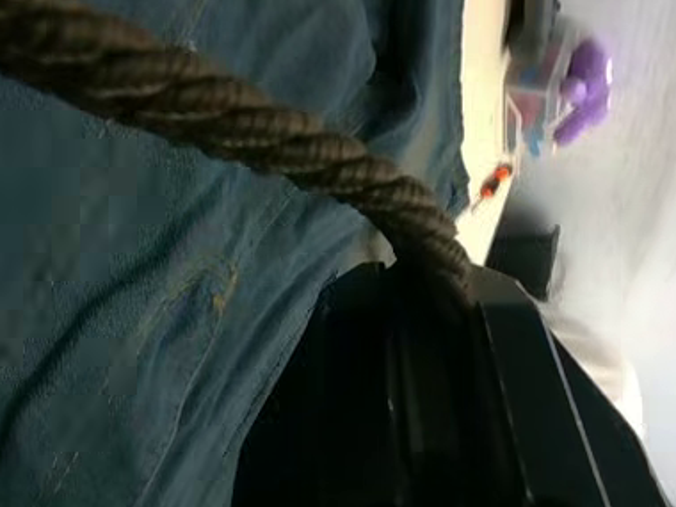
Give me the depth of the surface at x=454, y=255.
about 77mm

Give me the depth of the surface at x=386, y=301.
about 76mm

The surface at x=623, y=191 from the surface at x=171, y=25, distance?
about 867mm

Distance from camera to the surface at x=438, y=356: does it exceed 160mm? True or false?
false

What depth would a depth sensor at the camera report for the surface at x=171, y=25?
about 202mm

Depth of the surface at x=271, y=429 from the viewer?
about 68mm

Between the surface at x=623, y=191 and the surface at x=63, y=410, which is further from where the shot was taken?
the surface at x=623, y=191

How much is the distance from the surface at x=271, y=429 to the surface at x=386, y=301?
about 19mm

